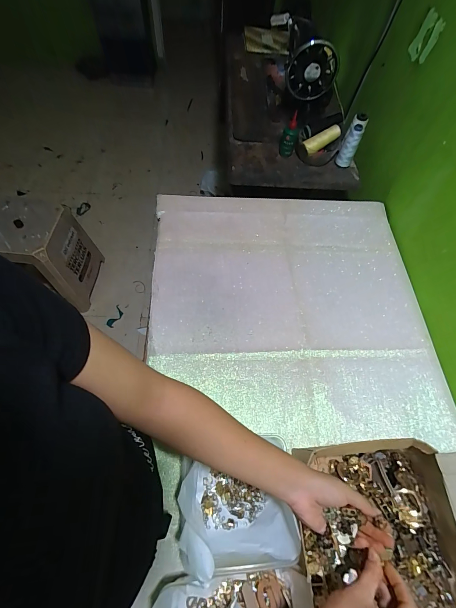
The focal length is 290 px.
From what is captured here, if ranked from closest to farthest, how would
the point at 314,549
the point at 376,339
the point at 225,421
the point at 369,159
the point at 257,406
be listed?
the point at 225,421 < the point at 314,549 < the point at 257,406 < the point at 376,339 < the point at 369,159

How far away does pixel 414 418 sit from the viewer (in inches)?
21.59

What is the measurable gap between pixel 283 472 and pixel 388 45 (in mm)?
1103

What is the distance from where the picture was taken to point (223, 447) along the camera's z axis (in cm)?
34.9

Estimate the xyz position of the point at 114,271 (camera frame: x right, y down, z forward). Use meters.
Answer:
(-0.631, -0.181, 1.611)

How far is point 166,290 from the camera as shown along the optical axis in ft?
2.116

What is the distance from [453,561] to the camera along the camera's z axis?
1.319 feet

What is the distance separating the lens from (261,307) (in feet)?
2.093

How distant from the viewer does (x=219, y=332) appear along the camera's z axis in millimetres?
603

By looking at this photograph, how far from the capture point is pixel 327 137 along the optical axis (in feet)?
2.776

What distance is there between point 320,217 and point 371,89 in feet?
1.584

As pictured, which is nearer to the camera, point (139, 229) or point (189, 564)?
point (189, 564)

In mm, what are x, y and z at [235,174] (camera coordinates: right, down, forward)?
(21, -382, 851)

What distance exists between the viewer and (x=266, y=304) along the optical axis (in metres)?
0.644

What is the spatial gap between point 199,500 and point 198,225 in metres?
0.585

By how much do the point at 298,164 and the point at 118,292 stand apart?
107.5 cm

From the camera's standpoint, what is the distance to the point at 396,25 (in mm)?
772

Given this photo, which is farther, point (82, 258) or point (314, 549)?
point (82, 258)

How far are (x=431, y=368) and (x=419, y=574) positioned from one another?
343 mm

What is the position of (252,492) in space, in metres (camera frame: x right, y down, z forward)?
(0.039, 0.304, 0.468)

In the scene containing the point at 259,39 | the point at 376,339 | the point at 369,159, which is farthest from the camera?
the point at 259,39

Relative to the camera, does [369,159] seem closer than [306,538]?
No

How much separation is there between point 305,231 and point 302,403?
0.431 metres
